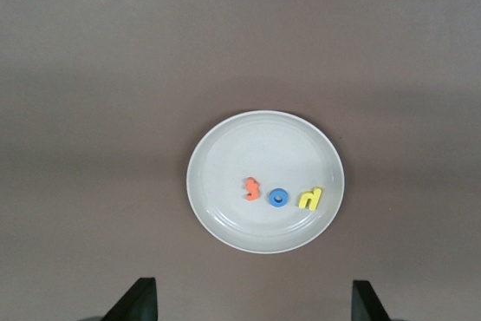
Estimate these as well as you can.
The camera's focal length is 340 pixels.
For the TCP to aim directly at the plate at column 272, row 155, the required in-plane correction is 0.5 cm right and 4.1 cm up.
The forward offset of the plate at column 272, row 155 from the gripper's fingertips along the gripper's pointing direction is 27.3 cm.
